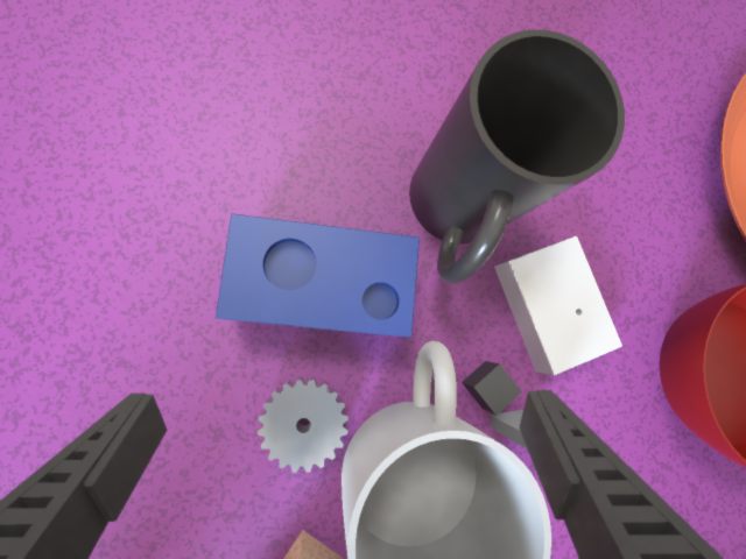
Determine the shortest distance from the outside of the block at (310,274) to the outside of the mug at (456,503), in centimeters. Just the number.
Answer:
0.9
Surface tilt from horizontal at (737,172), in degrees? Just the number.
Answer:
1
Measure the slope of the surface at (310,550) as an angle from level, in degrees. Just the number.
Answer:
90
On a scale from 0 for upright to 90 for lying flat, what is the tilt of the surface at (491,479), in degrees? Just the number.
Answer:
1
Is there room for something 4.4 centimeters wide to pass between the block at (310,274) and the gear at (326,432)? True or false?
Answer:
False
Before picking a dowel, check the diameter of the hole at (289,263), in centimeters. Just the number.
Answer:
2.6
